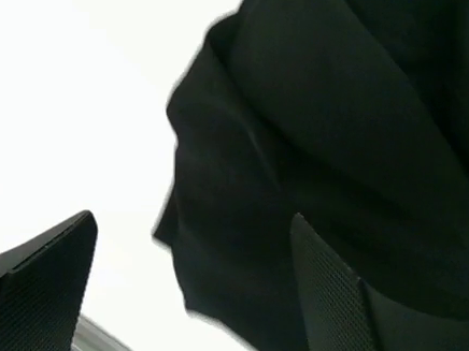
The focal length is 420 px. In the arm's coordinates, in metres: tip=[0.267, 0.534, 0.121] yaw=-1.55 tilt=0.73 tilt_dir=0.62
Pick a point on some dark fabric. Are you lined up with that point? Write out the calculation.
Dark fabric: at (371, 91)
Spot straight below the gripper: (261, 169)
Error right in the image ~ 0.047 m
Error up in the image ~ 0.041 m
Image right, in the arm's axes = (cos(yaw), sin(yaw)) = (cos(-1.55), sin(-1.55)) = (0.021, -1.000)
Image up, in the arm's axes = (-sin(yaw), cos(yaw)) = (1.000, 0.021)
Move = error right * image right + error up * image up = 0.047 * (0.021, -1.000) + 0.041 * (1.000, 0.021) = (0.042, -0.046) m
Goal = tip + move = (0.267, 0.534) + (0.042, -0.046) = (0.309, 0.488) m
Length of the move = sqrt(0.042**2 + (-0.046)**2) = 0.062 m
Lined up (within 0.02 m)? 0.062 >= 0.02, so no
